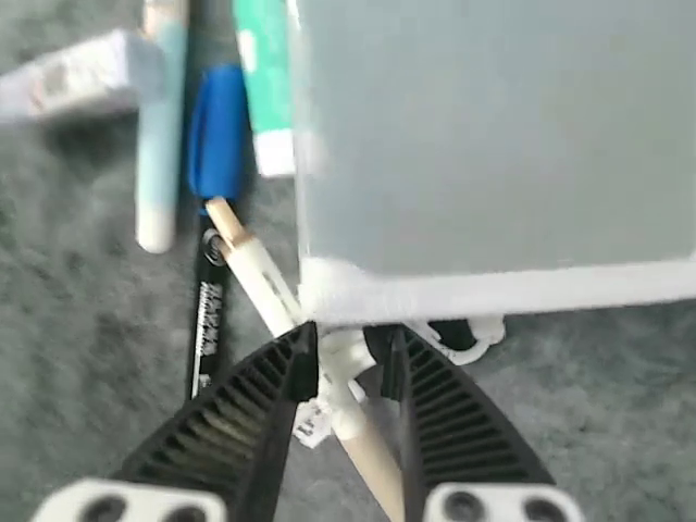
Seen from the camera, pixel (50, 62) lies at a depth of 0.150 m.
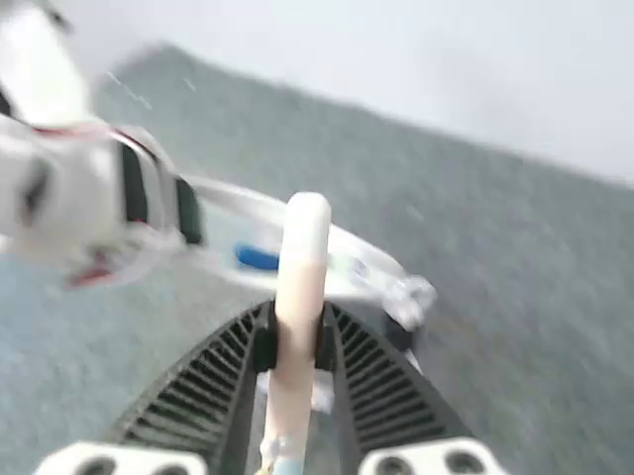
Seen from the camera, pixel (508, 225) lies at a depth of 0.457 m.
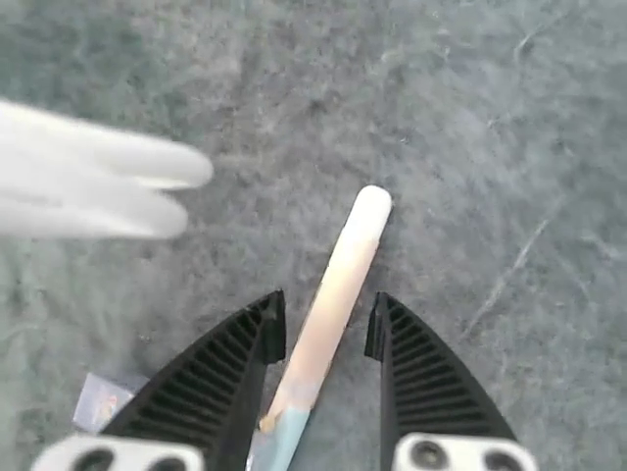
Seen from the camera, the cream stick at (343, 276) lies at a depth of 0.139 m.
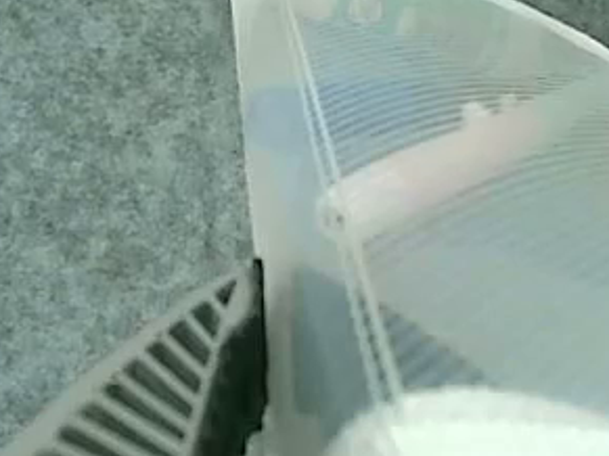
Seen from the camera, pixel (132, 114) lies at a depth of 0.256 m.
